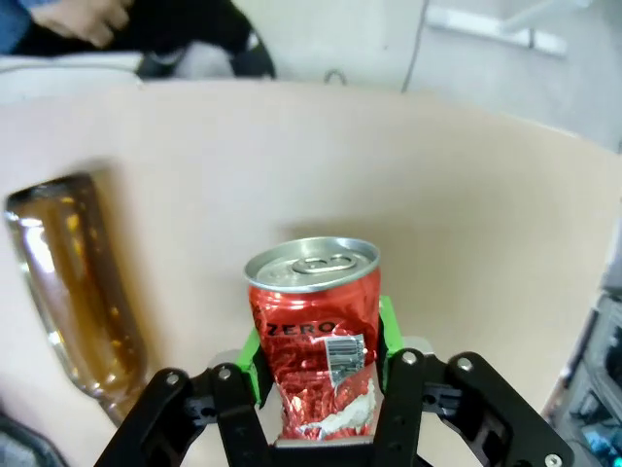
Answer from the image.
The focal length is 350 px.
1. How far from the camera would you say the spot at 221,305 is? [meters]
About 0.188 m from the camera.
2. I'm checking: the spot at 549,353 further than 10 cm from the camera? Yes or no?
yes
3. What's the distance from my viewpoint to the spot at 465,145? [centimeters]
That's 15.1 cm.
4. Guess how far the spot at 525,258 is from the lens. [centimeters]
About 16.4 cm.
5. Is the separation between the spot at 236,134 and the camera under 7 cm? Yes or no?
no
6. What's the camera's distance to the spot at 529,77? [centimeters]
The spot at 529,77 sits about 87.8 cm away.
